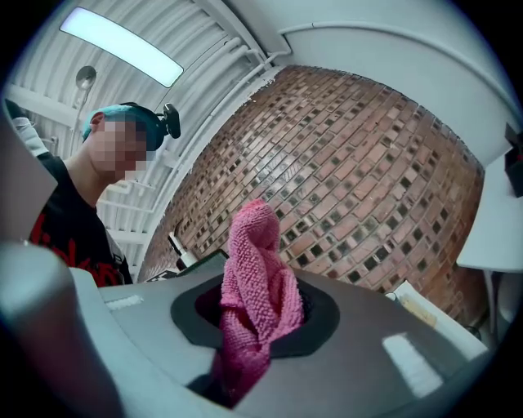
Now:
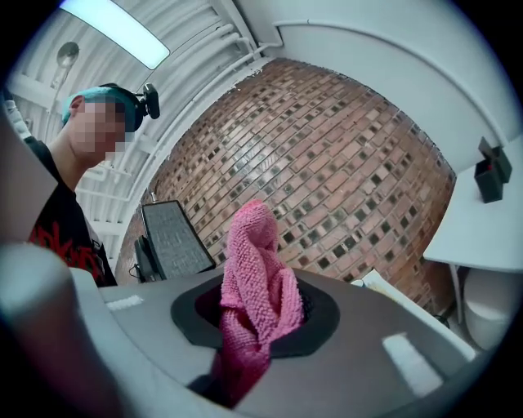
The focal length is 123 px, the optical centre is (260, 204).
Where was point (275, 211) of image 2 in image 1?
[302, 223]
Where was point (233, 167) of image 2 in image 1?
[255, 179]
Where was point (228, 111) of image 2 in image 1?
[246, 123]
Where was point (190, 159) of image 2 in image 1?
[212, 172]
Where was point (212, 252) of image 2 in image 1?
hidden
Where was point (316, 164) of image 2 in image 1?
[342, 171]
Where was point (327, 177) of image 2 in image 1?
[355, 184]
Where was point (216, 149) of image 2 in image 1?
[237, 161]
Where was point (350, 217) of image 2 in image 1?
[381, 226]
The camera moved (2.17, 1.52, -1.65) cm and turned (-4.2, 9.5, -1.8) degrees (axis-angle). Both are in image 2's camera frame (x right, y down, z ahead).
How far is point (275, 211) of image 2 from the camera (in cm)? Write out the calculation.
Same point in image 1: (302, 223)
Lens distortion: small
With the camera's turn undone = (302, 223) rotated by (4.2, -9.5, 1.8) degrees = (280, 214)
Parallax in x = 280 - 275 = 5 px, too small to triangulate
Depth by eye ≈ 59.7 cm
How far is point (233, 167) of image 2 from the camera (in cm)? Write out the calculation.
Same point in image 1: (255, 179)
Lens distortion: small
With the camera's turn undone = (255, 179) rotated by (4.2, -9.5, 1.8) degrees = (235, 168)
Parallax in x = 235 - 233 = 2 px, too small to triangulate
Depth by eye ≈ 72.9 cm
